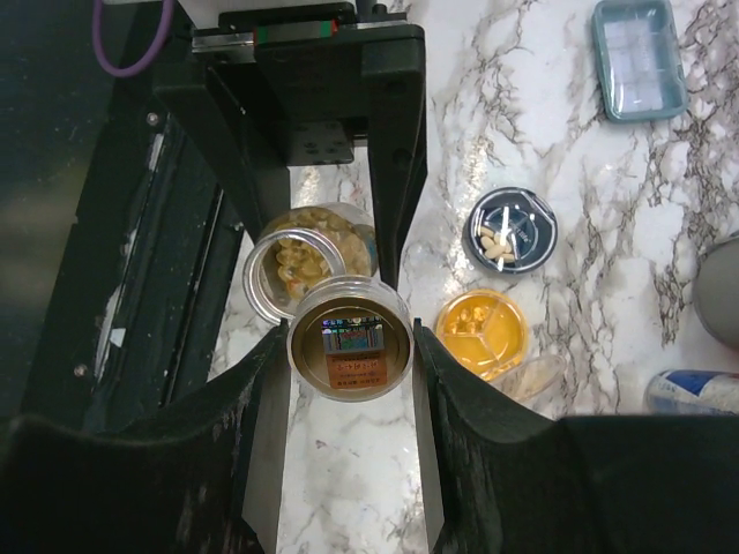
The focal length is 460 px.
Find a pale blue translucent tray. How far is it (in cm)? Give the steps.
Location: (640, 68)
Opposite edges: (598, 66), (678, 51)
Span in pixels = √((678 - 598)² + (66 - 51)²) = 81 px
Real span ≈ 7.1 cm
Distance from the camera = focal length · real span / span in pixels = 460 · 7.1 / 81 = 40.3 cm
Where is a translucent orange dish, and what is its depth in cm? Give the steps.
Location: (480, 326)
Opposite edges: (457, 298), (514, 365)
Span in pixels = √((514 - 457)² + (365 - 298)²) = 88 px
Real span ≈ 7.1 cm
Distance from the camera = focal length · real span / span in pixels = 460 · 7.1 / 88 = 37.1 cm
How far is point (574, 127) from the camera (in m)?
0.409
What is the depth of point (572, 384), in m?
0.379
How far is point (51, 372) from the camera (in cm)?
39.7
